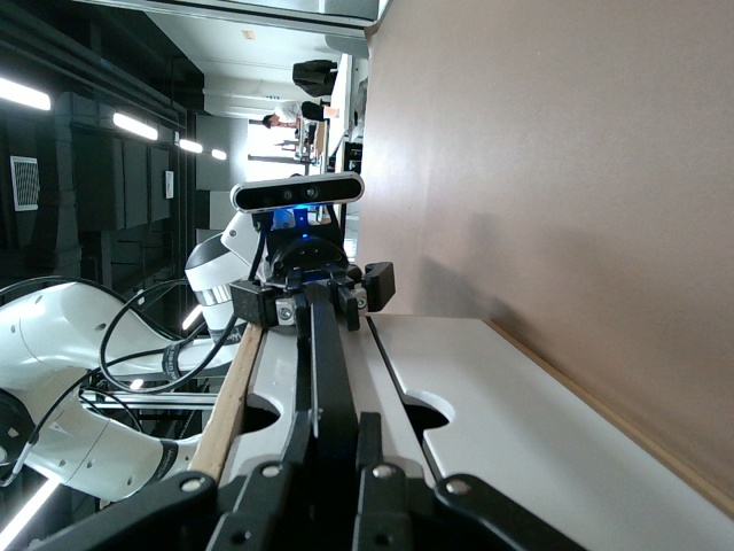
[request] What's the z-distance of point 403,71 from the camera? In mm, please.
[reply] 839 millimeters
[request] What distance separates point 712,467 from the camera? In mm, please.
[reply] 176 millimeters
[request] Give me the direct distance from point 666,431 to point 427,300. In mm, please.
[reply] 408 millimeters
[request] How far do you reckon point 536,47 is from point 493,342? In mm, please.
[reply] 229 millimeters
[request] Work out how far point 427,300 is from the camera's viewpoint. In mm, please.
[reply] 602 millimeters
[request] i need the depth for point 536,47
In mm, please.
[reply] 340 millimeters
